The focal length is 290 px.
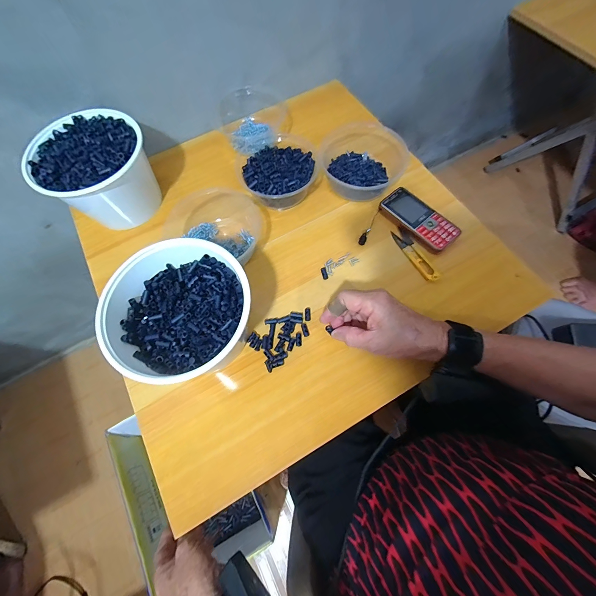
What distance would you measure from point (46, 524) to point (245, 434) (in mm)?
865

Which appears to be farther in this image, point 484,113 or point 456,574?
point 484,113

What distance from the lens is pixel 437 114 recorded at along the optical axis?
96.6 centimetres

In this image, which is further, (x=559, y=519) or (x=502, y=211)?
(x=502, y=211)

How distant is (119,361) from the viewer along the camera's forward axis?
0.985 feet

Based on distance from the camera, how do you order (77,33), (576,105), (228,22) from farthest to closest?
(576,105)
(228,22)
(77,33)

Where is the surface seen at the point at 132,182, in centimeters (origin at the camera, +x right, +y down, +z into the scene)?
(-27.3, -19.1, 47.3)

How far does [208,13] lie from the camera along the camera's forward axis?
1.540 feet

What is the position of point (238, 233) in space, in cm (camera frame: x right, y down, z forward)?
(-10.0, -10.9, 48.5)

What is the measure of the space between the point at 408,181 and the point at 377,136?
0.118 metres

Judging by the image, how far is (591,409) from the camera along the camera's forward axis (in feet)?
0.968

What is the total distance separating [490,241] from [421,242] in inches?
4.28

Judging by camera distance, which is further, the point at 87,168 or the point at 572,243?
the point at 572,243

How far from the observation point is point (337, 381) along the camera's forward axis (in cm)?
39.6

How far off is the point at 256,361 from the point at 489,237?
411mm

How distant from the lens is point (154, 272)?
369 mm

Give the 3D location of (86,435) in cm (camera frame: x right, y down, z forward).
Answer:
(-62.6, 40.8, 85.0)

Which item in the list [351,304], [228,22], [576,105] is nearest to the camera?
[351,304]

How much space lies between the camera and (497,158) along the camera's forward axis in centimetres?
111.8

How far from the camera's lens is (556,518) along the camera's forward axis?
0.710 ft

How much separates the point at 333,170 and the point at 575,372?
43.5 centimetres

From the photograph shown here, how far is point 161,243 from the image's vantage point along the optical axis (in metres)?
0.352

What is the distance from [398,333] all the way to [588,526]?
196mm
